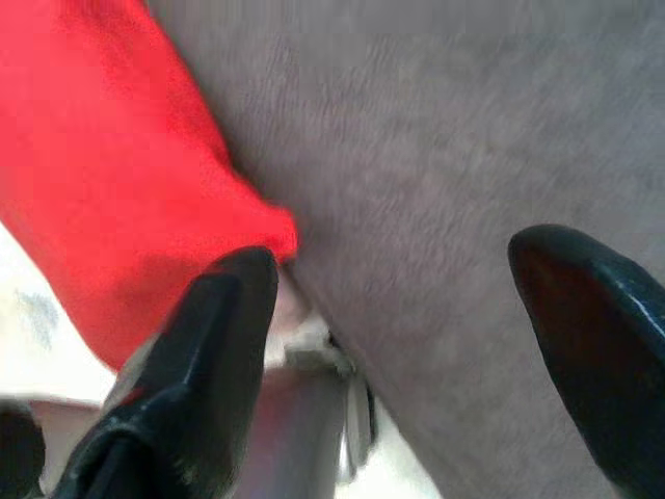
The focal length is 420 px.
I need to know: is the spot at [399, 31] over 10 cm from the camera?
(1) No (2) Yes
2

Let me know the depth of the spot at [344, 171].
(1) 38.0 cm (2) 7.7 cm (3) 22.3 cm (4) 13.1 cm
3

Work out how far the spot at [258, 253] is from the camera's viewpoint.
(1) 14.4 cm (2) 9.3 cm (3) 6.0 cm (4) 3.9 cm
2

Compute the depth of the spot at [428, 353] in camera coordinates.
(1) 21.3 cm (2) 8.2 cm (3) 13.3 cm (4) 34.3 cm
1

